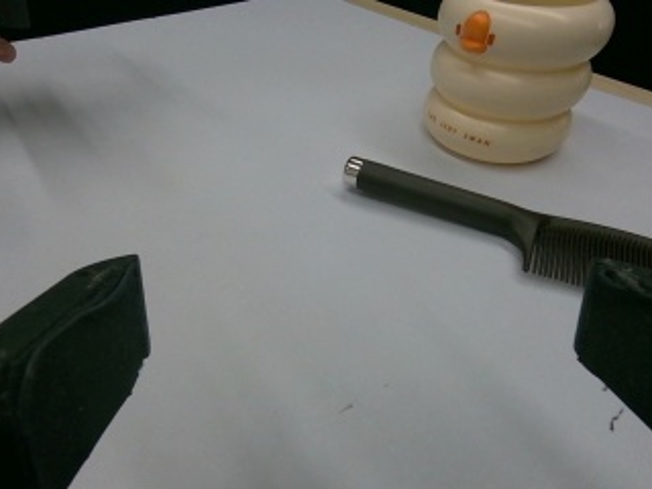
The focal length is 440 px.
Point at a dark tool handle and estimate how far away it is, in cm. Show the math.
Pixel: (426, 196)
Opposite edges: (346, 164), (533, 233)
Apparent size = √((533 - 346)² + (233 - 164)²) = 199 px
True size ≈ 11.2 cm
Depth = focal length × true size / apparent size = 440 × 11.2 / 199 = 24.8 cm
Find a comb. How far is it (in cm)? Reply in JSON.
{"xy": [563, 243], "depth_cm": 23.1}
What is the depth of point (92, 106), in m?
0.37
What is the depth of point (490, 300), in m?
0.22
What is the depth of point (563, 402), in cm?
17.8
